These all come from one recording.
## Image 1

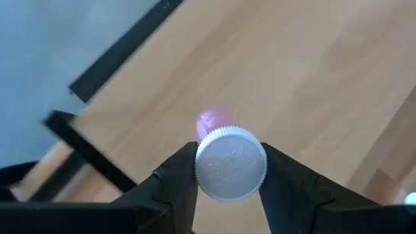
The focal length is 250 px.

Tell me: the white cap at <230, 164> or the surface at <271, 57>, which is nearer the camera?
the white cap at <230, 164>
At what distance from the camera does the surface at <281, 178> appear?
0.080 m
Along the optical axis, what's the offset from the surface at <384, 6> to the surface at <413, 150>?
0.149 m
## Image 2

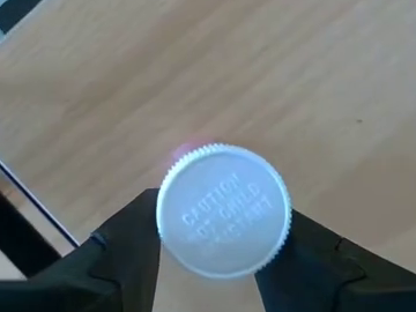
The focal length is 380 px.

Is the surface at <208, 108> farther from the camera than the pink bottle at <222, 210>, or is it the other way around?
the surface at <208, 108>
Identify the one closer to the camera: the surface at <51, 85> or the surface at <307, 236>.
the surface at <307, 236>
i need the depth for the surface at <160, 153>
0.129 m
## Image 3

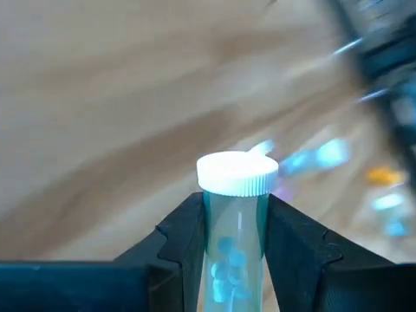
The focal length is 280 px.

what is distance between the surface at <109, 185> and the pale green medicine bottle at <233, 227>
0.142 m
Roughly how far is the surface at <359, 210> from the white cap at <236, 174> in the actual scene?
0.394 m
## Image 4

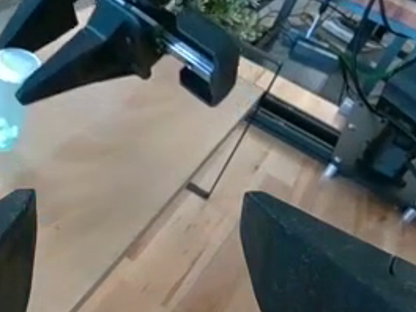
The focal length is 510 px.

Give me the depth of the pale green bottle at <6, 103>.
0.282 m
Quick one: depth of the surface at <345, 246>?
0.087 m
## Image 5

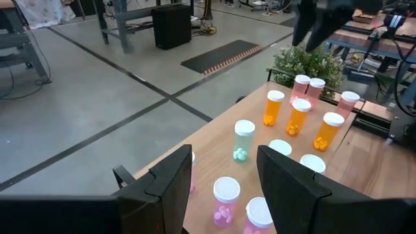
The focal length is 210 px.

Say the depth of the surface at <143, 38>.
3.559 m
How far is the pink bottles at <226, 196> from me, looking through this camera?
0.199 m
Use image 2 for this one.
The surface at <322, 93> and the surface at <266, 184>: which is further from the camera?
the surface at <322, 93>
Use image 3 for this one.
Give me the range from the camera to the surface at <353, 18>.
0.557 m
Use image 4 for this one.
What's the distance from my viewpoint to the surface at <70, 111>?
0.364 m
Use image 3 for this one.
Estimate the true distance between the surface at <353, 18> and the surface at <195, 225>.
0.636 m
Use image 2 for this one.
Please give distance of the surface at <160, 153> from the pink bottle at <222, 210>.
0.058 m
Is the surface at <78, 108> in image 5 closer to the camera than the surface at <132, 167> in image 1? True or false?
false
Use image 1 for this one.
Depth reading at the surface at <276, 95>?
0.198 m
